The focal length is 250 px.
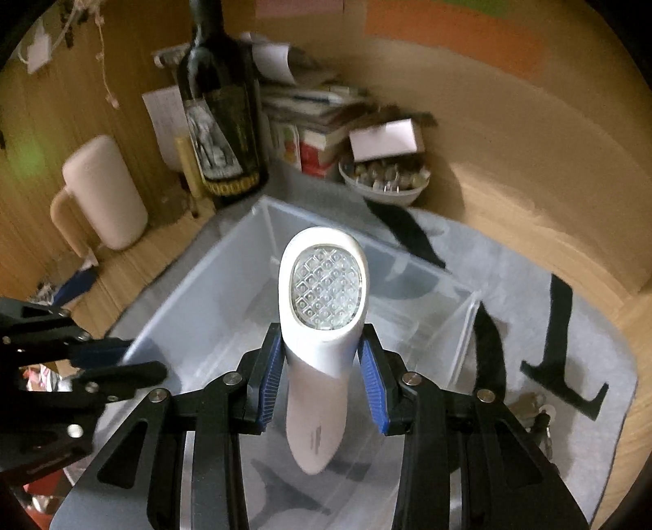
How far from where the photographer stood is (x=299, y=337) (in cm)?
10.1

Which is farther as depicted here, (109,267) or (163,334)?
(109,267)

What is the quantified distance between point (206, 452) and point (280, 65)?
0.276 metres

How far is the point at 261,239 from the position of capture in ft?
0.624

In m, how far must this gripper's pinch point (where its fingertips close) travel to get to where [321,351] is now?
0.028

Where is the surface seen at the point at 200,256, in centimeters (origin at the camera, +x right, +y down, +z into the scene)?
(-12.7, -1.5, 24.8)

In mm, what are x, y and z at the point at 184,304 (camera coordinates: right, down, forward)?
(-84, 21, 140)

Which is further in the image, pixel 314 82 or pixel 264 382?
pixel 314 82

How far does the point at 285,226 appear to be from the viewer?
0.184 meters

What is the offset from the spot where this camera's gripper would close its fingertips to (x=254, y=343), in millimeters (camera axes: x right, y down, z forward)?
(-54, 22, 64)

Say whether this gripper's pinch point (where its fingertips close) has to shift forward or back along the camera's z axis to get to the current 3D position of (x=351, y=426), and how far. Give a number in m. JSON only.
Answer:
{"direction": "forward", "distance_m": 0.025}

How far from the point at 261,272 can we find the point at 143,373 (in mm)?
129

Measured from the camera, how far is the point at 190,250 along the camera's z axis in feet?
0.830

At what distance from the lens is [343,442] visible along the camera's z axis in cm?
14.7

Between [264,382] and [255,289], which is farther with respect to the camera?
[255,289]

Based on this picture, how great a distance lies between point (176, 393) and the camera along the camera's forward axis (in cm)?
16.1

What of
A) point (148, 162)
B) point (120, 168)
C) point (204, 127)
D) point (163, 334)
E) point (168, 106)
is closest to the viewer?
point (163, 334)

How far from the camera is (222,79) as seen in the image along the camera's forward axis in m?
0.159

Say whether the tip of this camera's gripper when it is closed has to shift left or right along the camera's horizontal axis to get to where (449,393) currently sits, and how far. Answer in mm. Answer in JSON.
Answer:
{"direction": "right", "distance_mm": 43}

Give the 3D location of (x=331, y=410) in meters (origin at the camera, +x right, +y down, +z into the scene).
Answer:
(0.006, 0.068, 0.109)

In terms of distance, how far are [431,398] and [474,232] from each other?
0.850ft

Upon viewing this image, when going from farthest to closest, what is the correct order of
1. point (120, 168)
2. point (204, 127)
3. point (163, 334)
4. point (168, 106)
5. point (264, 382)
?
point (168, 106)
point (120, 168)
point (204, 127)
point (163, 334)
point (264, 382)

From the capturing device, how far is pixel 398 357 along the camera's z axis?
0.094 m

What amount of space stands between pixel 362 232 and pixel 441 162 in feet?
0.498

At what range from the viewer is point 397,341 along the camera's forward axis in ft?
0.627

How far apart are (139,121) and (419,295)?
41.4cm

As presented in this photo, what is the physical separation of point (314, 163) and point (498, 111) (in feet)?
0.752
